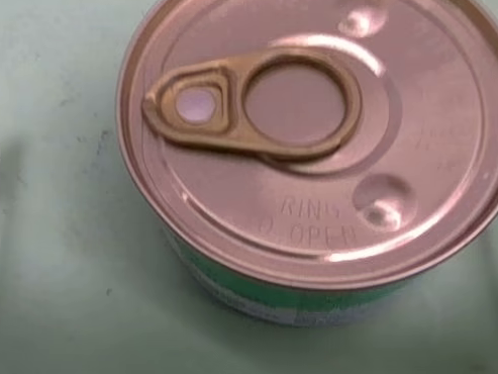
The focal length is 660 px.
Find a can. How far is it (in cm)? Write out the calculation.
Position in the image: (324, 100)
Endpoints: (163, 224), (480, 5)
Span in pixels = √((480 - 163)² + (224 - 5)²) = 385 px
Real span ≈ 6.6 cm
Depth = focal length × real span / span in pixels = 660 × 6.6 / 385 = 11.3 cm
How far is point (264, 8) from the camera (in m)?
0.118
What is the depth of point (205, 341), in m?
0.129
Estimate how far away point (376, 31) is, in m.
0.113
